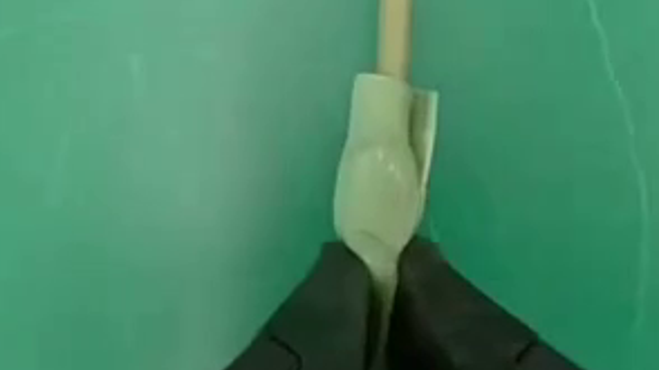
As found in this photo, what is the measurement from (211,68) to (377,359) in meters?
0.06

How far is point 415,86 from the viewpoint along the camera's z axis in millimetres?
130

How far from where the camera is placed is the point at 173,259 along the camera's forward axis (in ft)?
0.43

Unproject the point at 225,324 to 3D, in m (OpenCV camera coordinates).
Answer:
(-0.019, 0.025, 0.131)

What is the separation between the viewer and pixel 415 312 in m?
0.08

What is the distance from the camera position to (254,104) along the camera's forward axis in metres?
0.13

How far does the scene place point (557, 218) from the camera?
132 mm

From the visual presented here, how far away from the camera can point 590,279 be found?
0.13 m

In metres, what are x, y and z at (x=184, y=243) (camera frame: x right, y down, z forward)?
(-0.026, 0.010, 0.131)

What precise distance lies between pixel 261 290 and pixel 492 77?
0.185 feet

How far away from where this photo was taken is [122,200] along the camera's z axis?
0.429 feet

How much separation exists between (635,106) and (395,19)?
4.6cm

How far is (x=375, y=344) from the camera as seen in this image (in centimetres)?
9.2

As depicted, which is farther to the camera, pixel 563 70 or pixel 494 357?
pixel 563 70

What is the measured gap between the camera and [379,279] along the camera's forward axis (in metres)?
0.09

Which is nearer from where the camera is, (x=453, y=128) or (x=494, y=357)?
(x=494, y=357)

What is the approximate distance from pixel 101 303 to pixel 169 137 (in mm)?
33

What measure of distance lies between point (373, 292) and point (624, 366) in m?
0.07

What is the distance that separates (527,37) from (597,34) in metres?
0.01

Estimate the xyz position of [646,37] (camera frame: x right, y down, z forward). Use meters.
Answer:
(0.057, -0.027, 0.132)
